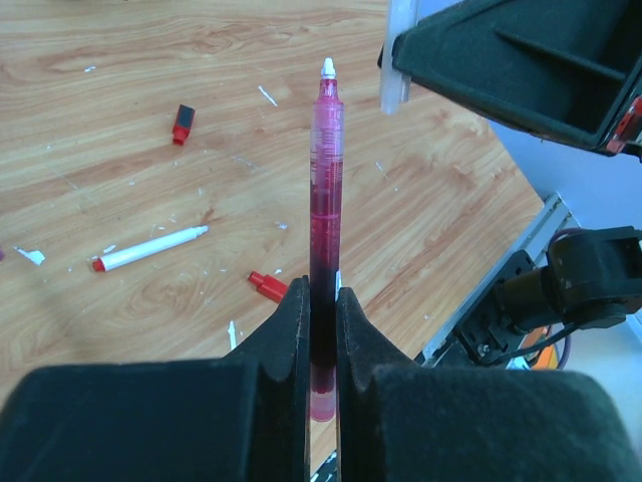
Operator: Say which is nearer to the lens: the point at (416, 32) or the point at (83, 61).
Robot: The point at (416, 32)
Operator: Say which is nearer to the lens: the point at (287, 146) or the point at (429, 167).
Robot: The point at (287, 146)
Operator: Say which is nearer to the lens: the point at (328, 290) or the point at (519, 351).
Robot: The point at (328, 290)
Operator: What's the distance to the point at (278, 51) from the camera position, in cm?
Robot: Roughly 43.0 centimetres
